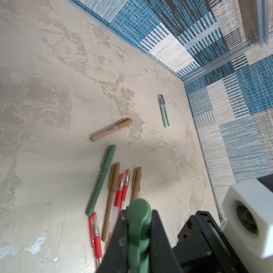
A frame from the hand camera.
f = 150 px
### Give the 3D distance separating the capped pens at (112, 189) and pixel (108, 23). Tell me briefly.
Roughly 18.7 in.

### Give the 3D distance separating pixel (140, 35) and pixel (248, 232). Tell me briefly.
Roughly 24.4 in.

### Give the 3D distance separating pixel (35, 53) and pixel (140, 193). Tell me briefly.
Roughly 13.6 in.

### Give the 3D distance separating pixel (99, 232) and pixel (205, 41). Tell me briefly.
Roughly 30.0 in.

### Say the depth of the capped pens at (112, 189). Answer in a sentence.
That's 12.3 in.

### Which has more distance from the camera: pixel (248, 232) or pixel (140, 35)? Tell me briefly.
Probably pixel (140, 35).

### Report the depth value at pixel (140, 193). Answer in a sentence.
I'd say 14.8 in.

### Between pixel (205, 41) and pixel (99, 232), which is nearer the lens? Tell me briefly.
Pixel (99, 232), I think.

